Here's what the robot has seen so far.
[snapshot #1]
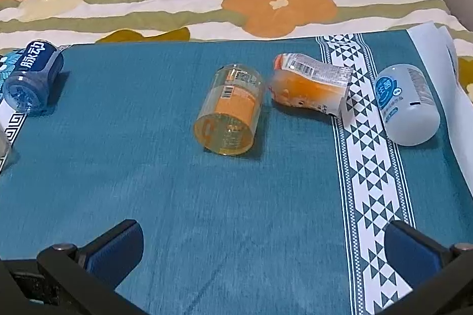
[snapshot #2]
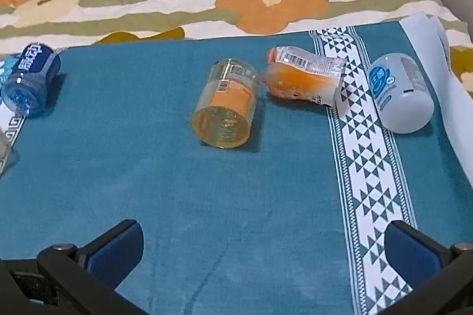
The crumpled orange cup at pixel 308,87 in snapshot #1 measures five centimetres across.
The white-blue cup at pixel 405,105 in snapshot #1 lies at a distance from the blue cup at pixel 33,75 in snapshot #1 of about forty-three centimetres.
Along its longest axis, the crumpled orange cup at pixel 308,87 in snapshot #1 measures eight centimetres.
